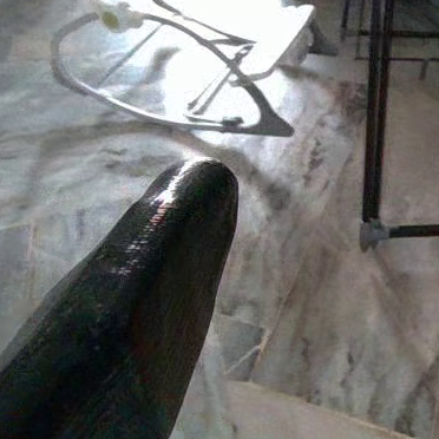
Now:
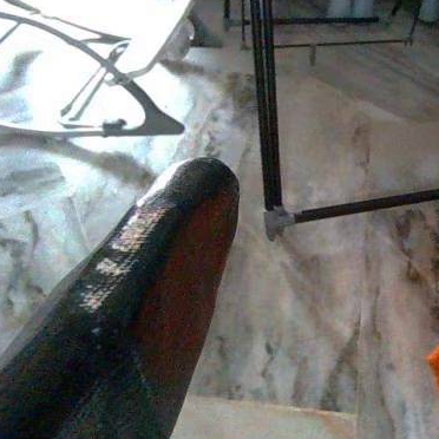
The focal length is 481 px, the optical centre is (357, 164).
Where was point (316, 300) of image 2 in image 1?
[402, 318]
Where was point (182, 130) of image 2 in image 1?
[291, 133]
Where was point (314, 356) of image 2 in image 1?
[394, 375]
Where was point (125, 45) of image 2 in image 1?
[249, 47]
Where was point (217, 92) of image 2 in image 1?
[327, 99]
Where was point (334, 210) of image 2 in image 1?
[430, 230]
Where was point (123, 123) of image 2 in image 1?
[240, 121]
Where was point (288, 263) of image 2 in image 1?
[378, 277]
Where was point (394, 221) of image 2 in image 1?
out of view
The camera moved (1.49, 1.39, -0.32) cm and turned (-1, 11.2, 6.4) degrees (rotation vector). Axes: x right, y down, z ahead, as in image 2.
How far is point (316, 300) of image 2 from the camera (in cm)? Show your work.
In image 1: (402, 318)
Lens distortion: small
With the camera's turn undone = (402, 318) rotated by (1, -11.2, -6.4) degrees = (324, 308)
Disparity in x = 324 - 316 = 8 px, too small to triangulate
Depth: about 88.5 cm
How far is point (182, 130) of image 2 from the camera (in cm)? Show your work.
In image 1: (291, 133)
Lens distortion: small
With the camera's turn undone = (291, 133) rotated by (1, -11.2, -6.4) degrees = (188, 136)
Disparity in x = 188 - 182 = 6 px, too small to triangulate
Depth: about 104.9 cm
